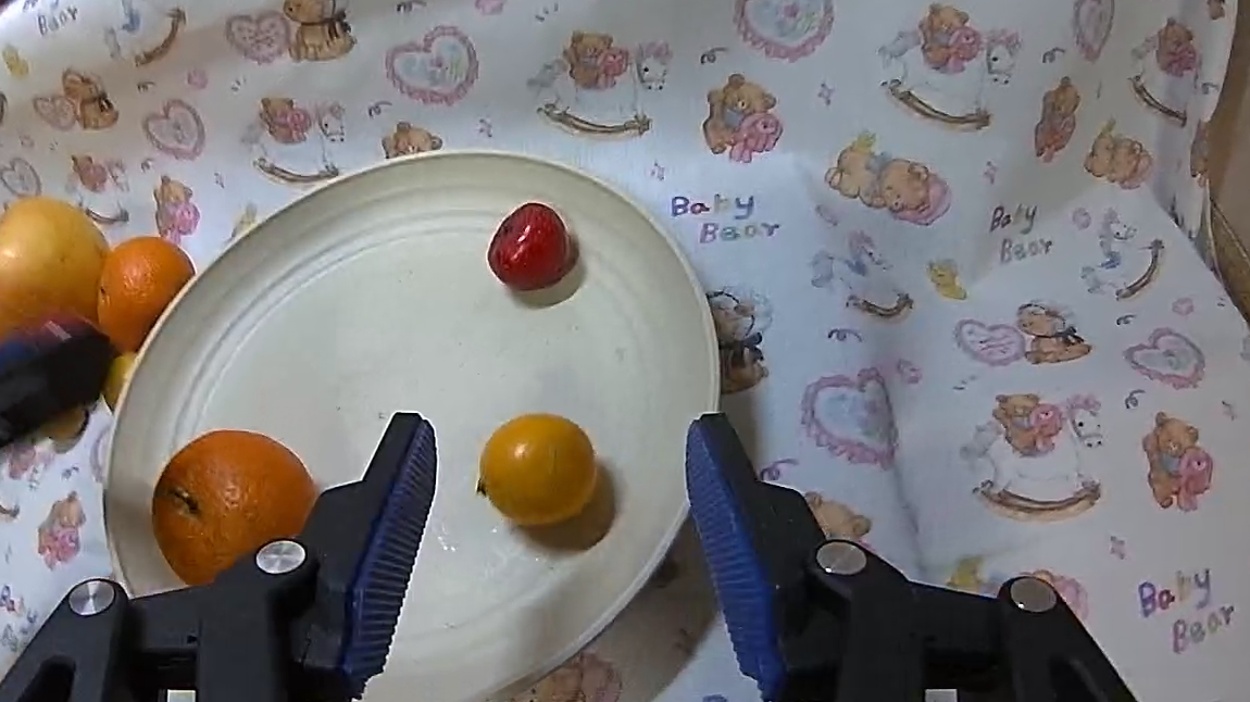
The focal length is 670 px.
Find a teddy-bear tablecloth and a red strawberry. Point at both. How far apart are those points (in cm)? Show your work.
Teddy-bear tablecloth: at (944, 177), depth ≈ 21.8 cm
Red strawberry: at (530, 245), depth ≈ 20.7 cm
Offset in the image plane ≈ 15.3 cm
Depth offset = 21.8 - 20.7 = 1.1 cm
Total distance = √(offset in the image plane² + depth offset²) = √(15.3² + 1.1²) = 15.3 cm
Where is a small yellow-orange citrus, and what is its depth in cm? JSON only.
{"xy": [538, 467], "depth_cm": 14.7}
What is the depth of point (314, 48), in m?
0.238
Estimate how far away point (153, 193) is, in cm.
29.0
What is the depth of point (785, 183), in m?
0.237
